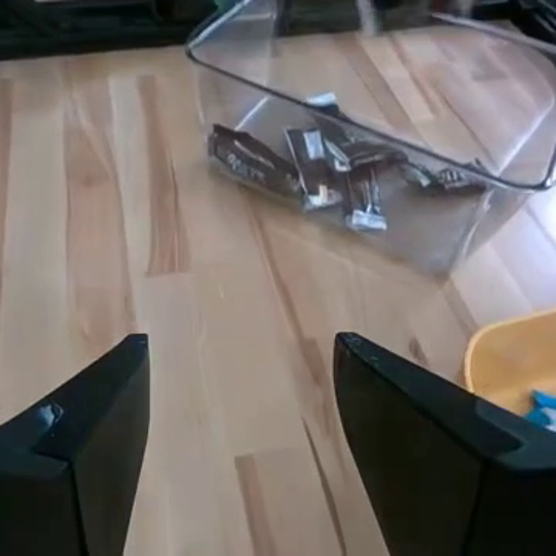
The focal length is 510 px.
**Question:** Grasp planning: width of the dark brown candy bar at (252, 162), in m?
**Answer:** 0.031

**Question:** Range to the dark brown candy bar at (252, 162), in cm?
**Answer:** 38.0

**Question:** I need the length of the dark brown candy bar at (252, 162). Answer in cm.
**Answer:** 8.1

